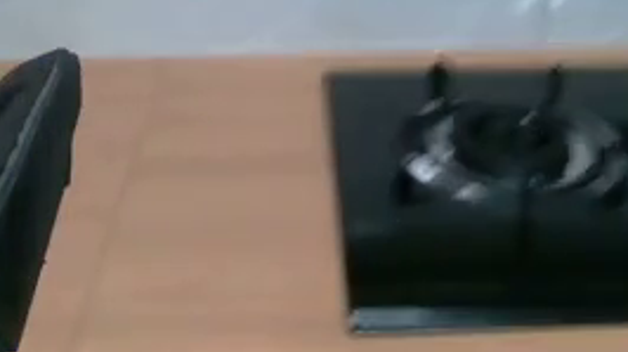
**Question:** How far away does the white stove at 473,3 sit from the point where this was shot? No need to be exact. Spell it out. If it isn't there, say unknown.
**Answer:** unknown

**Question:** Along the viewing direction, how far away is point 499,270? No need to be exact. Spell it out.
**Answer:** Twenty-four inches.

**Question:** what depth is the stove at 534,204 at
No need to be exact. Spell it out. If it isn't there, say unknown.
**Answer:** Twenty-seven inches.

